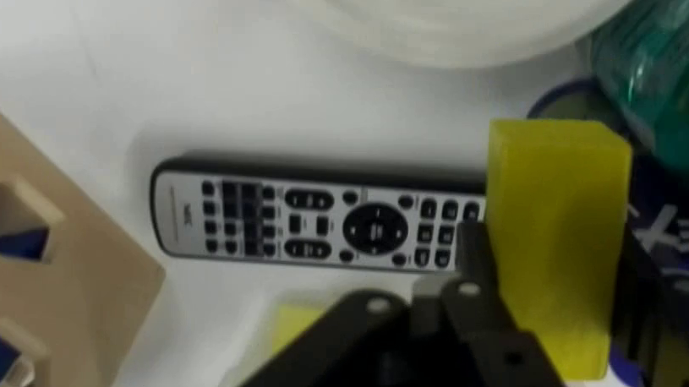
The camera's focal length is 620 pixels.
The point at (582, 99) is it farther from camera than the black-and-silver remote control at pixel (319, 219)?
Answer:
no
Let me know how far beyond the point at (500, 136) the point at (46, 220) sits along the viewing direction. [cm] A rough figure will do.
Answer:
15 cm
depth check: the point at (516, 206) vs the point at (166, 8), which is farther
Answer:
the point at (166, 8)
